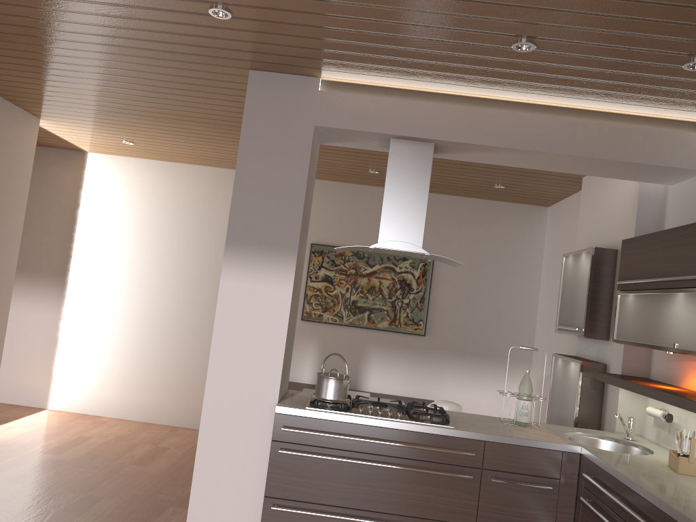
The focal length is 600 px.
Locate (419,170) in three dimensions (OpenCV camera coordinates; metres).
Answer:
(0.40, -0.50, 3.37)

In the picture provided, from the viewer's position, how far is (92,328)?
20.5 feet

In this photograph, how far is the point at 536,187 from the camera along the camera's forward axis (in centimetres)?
538

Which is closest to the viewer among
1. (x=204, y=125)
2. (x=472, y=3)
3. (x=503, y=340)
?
(x=472, y=3)

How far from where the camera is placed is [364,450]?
10.2 feet

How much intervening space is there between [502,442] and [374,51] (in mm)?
2065

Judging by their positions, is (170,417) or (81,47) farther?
(170,417)

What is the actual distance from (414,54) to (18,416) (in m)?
5.15

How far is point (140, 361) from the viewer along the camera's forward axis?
6.21 metres

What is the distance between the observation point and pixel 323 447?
314cm

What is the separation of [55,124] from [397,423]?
4100mm

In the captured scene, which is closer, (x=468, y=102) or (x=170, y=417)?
(x=468, y=102)

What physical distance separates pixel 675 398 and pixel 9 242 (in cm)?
486

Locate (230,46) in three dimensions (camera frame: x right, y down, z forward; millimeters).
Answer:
(-599, -1089, 3062)

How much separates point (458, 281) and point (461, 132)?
306cm

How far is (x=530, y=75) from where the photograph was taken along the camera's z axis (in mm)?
2946

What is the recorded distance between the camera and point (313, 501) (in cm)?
311

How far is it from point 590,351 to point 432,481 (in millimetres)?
1749

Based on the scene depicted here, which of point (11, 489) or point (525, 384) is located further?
point (11, 489)

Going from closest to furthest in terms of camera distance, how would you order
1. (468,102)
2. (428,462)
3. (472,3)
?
(472,3) → (428,462) → (468,102)

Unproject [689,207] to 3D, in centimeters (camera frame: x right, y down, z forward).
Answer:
(193, -30, 341)

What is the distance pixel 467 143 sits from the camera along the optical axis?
3.29 metres

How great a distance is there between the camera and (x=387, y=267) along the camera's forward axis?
6.19 meters
